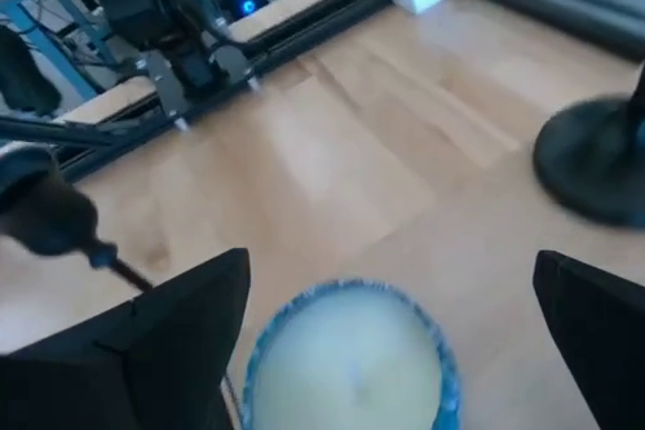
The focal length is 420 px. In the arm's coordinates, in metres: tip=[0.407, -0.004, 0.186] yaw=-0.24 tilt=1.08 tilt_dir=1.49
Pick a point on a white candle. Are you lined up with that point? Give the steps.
White candle: at (349, 360)
Where the gripper would land, going straight down: (413, 302)
Gap right in the picture: about -0.020 m
Gap up in the picture: about -0.015 m
Picture right, in the arm's axes = (cos(yaw), sin(yaw)) = (cos(-0.24), sin(-0.24)) = (0.971, -0.238)
Picture up, in the arm's axes = (-sin(yaw), cos(yaw)) = (0.238, 0.971)
Move = gap right * picture right + gap up * picture up = -0.020 * (0.971, -0.238) + (-0.015) * (0.238, 0.971) = (-0.023, -0.010) m
Goal = tip + move = (0.407, -0.004) + (-0.023, -0.010) = (0.384, -0.014) m
Length of the move = sqrt((-0.023)^2 + (-0.010)^2) = 0.025 m
Lined up (within 0.02 m)? 0.025 >= 0.02, so no
